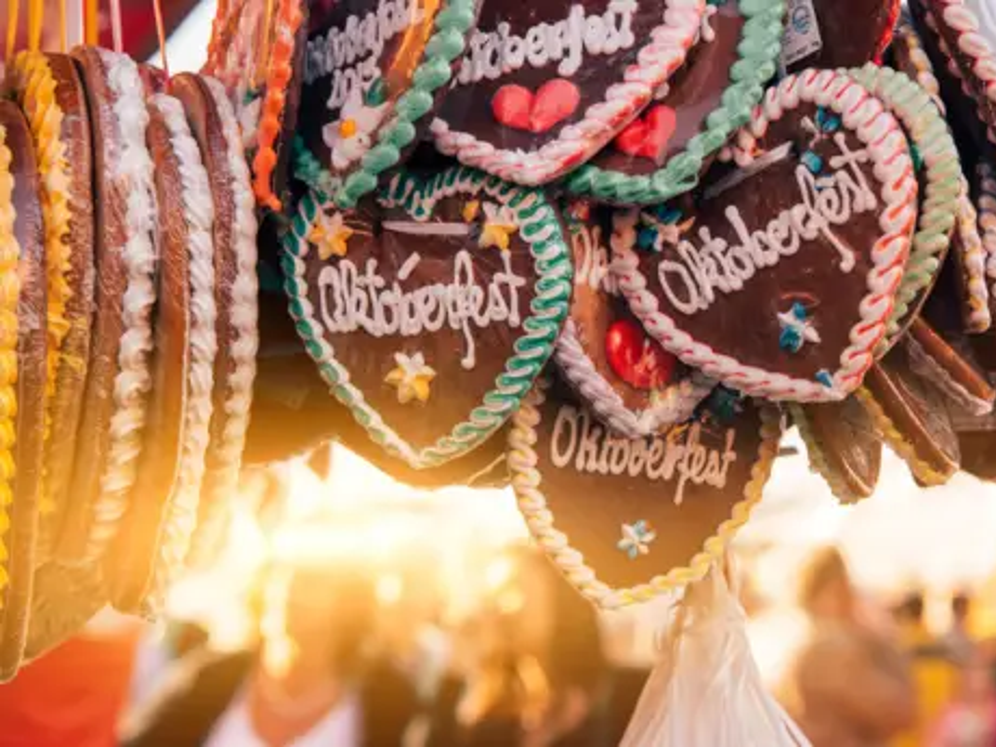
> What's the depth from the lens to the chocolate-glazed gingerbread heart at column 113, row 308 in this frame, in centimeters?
77.4 cm
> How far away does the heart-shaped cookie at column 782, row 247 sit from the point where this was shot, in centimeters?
87.9 cm
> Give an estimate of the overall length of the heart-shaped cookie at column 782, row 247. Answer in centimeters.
13.5 cm
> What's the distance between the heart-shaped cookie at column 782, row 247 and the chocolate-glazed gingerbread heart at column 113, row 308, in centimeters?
27.4 cm
